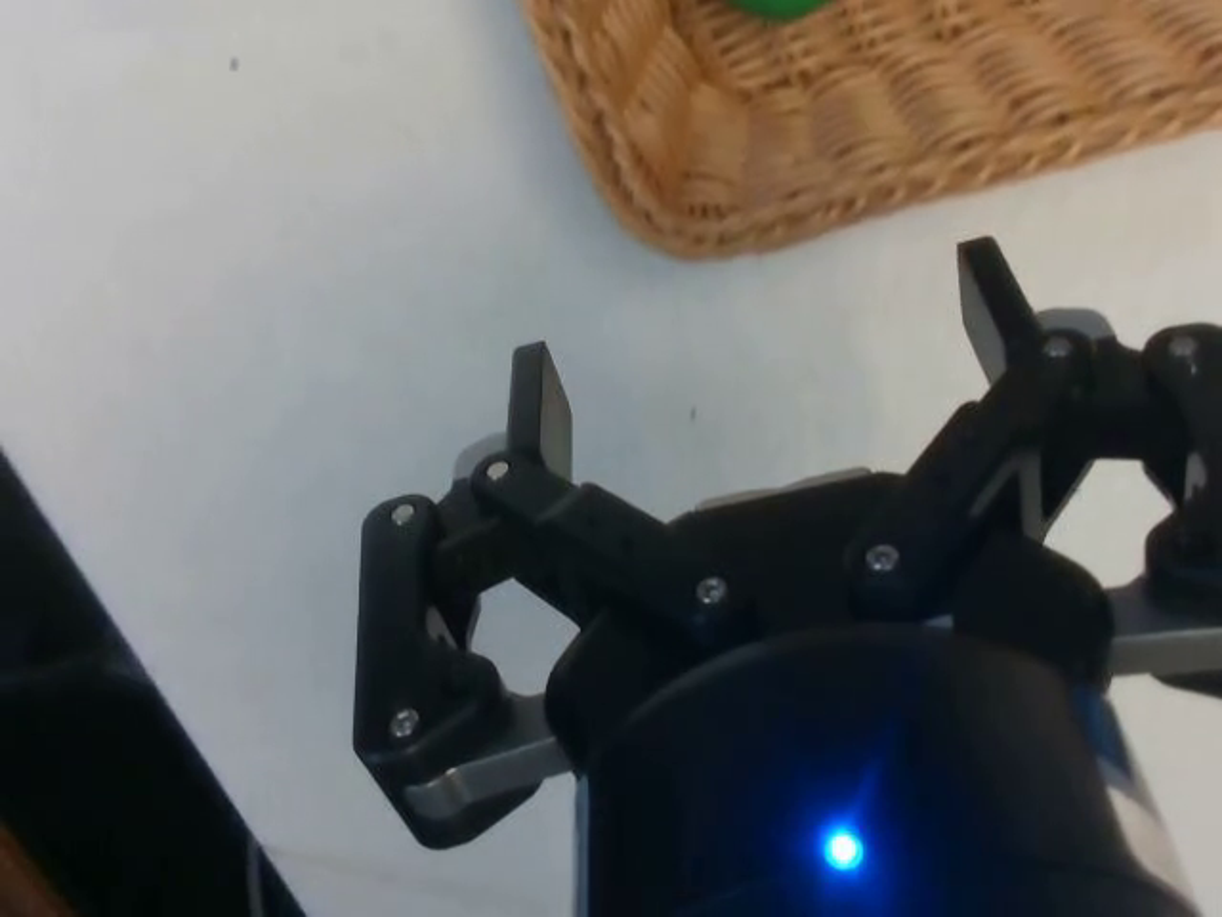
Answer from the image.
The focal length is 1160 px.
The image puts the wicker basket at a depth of 36 cm.
